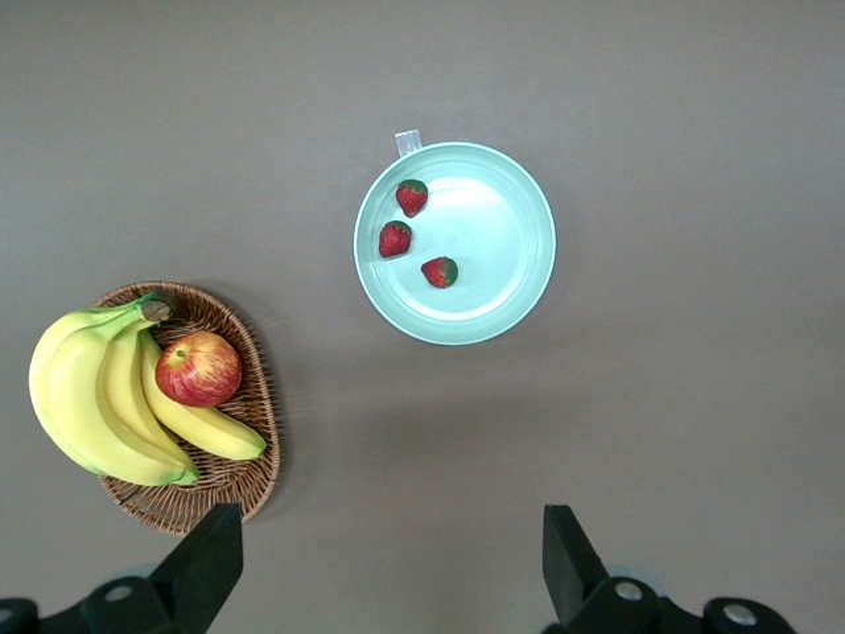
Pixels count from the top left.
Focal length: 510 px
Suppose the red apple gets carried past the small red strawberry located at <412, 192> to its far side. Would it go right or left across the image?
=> right
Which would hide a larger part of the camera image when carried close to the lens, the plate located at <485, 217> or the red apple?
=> the plate
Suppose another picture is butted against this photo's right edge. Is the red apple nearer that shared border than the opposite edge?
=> no
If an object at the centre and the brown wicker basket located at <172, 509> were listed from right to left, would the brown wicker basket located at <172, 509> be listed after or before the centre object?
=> after
